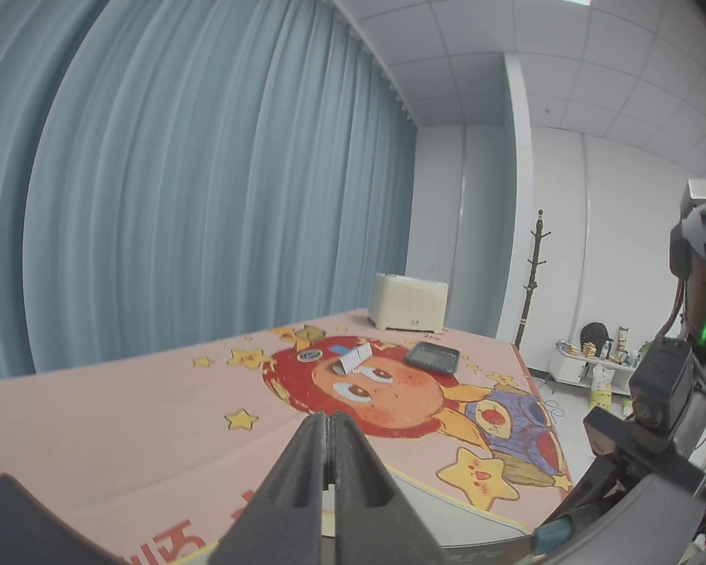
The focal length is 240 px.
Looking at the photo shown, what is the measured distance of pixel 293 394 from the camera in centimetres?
29.5

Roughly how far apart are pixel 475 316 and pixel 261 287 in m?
2.430

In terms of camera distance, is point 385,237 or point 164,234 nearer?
point 164,234

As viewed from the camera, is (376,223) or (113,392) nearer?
(113,392)

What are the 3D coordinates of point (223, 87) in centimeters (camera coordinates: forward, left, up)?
(74.2, 51.7, 85.3)

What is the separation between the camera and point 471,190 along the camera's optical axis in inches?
102.35

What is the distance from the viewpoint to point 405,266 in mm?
2969

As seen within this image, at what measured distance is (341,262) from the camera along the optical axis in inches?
67.54

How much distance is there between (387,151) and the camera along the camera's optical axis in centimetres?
217.4

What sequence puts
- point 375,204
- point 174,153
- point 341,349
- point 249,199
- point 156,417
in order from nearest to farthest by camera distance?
1. point 156,417
2. point 341,349
3. point 174,153
4. point 249,199
5. point 375,204

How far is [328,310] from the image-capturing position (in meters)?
1.652

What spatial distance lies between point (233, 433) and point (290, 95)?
1490 mm

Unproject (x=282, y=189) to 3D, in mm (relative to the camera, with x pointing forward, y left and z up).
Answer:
(1143, 353, 484)

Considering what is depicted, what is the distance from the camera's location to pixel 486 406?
0.321 meters

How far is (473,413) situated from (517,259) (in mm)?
1816

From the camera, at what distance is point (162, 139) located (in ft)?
1.921

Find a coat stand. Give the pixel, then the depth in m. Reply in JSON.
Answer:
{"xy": [532, 281], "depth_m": 2.166}

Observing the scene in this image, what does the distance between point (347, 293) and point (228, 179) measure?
1.208m
